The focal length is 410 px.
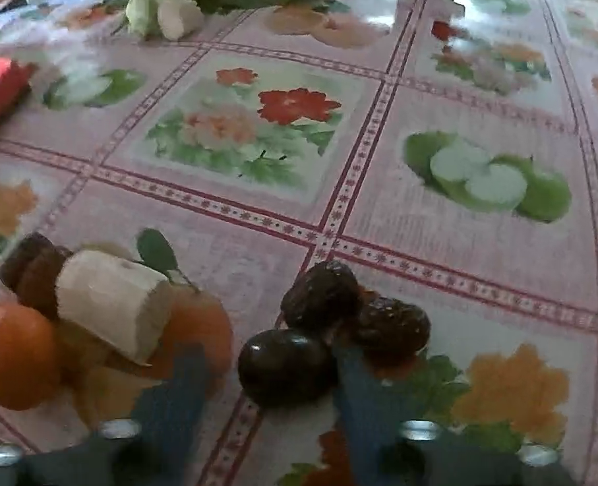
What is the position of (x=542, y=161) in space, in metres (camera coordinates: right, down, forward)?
(0.124, -0.041, 0.176)

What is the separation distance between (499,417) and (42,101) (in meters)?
0.303

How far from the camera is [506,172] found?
17.3 centimetres

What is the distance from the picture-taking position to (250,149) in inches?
7.22

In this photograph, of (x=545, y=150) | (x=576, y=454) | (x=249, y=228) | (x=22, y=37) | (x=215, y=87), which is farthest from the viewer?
(x=22, y=37)

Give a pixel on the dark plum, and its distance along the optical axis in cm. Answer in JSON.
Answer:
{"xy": [284, 368], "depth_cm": 10.9}

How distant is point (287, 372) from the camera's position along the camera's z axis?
4.29 inches

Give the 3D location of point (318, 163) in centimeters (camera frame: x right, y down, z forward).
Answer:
(0.9, -3.5, 17.8)

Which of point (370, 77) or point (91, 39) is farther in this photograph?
point (91, 39)

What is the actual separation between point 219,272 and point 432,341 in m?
0.080

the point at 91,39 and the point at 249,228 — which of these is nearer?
the point at 249,228

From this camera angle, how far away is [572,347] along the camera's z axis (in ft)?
0.400

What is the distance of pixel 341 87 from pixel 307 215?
92 millimetres

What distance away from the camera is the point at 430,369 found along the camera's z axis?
0.125 meters

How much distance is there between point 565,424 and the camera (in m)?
0.107

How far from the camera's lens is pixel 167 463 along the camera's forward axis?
6.9 centimetres

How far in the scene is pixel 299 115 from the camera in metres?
0.197

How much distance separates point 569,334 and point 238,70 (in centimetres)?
21.6
